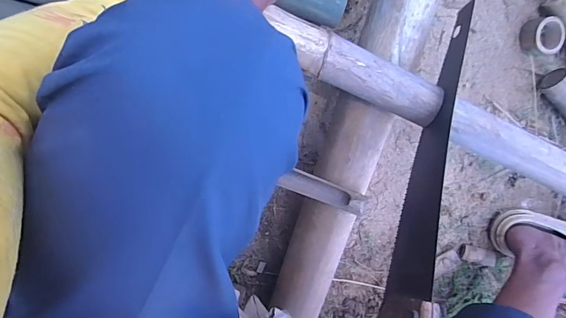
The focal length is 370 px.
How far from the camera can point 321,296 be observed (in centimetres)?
62.7

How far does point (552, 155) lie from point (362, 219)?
30.8 cm

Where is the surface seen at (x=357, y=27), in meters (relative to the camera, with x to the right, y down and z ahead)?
(0.126, -0.224, 0.624)

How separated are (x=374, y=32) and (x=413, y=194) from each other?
9.01 inches

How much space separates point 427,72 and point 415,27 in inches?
6.78

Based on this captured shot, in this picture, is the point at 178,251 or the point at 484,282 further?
the point at 484,282

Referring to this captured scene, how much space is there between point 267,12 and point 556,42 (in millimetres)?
558

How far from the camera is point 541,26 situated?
25.39 inches

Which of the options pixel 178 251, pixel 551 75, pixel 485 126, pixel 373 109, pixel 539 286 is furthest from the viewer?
pixel 551 75

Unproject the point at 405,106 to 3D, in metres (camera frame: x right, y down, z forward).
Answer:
(0.156, -0.066, 0.464)

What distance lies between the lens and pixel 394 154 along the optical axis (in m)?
0.659

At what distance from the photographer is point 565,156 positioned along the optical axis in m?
0.493

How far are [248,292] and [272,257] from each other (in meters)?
0.077

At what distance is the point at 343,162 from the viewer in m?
0.545

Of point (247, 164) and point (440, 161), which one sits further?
point (440, 161)

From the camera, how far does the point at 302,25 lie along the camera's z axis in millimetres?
442

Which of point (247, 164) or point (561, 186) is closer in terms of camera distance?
point (247, 164)

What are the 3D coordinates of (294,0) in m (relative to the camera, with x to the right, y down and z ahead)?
(0.015, -0.215, 0.502)

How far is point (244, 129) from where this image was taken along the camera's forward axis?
0.190 meters

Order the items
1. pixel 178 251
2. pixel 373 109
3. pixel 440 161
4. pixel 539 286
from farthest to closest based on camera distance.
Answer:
pixel 539 286
pixel 373 109
pixel 440 161
pixel 178 251

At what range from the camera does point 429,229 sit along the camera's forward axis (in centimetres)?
40.6

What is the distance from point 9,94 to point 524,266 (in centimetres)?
73.6

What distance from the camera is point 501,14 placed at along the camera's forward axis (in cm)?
66.0
